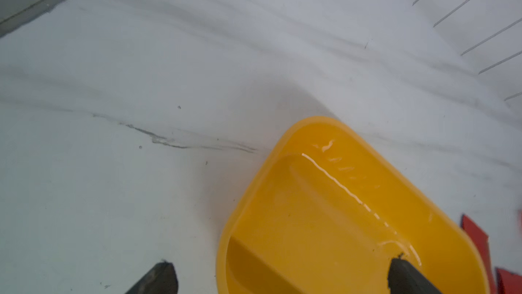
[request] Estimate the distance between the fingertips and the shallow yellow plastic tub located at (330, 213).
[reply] about 176 mm
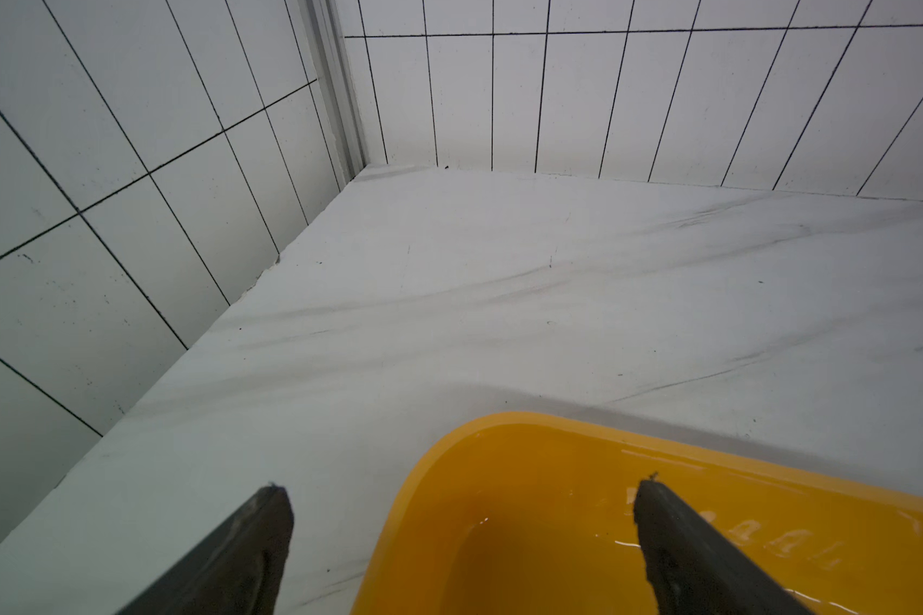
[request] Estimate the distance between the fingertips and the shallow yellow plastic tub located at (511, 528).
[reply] about 98 mm
